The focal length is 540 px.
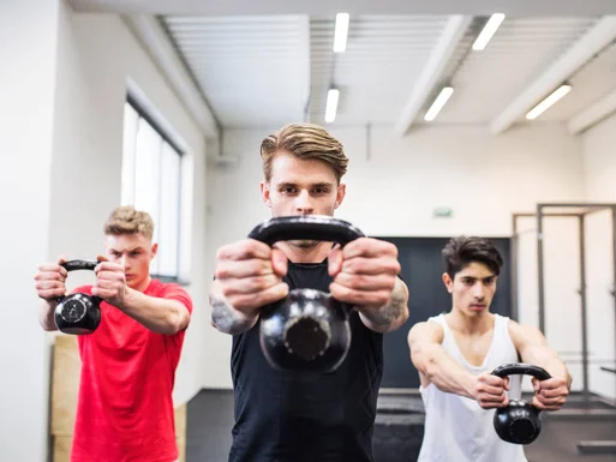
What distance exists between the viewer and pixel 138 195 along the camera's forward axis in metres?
5.40

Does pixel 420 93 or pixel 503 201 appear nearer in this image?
pixel 420 93

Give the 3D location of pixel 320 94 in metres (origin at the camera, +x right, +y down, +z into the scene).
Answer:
(0.15, -1.73, 6.81)

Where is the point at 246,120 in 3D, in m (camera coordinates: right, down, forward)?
(-0.88, -1.58, 7.73)

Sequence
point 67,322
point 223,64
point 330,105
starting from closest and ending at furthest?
1. point 67,322
2. point 223,64
3. point 330,105

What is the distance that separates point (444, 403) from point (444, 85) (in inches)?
200

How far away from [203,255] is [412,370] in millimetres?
3366

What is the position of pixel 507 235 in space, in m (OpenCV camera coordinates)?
(2.82, 0.07, 7.66)

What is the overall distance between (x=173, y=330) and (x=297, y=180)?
954 mm

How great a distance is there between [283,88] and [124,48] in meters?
2.37

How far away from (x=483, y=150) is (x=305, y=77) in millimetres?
3237

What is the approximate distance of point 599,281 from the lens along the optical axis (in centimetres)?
732

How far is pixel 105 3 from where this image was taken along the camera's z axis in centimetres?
336

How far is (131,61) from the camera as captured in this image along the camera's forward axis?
182 inches

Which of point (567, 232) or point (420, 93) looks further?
point (567, 232)

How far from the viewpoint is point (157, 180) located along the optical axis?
240 inches

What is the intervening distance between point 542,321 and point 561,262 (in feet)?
7.94

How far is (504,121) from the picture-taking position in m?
7.38

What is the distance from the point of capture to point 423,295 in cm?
755

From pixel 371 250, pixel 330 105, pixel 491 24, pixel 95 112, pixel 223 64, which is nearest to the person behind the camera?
pixel 371 250

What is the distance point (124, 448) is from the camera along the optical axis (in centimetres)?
187

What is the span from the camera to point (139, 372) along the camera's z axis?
194cm
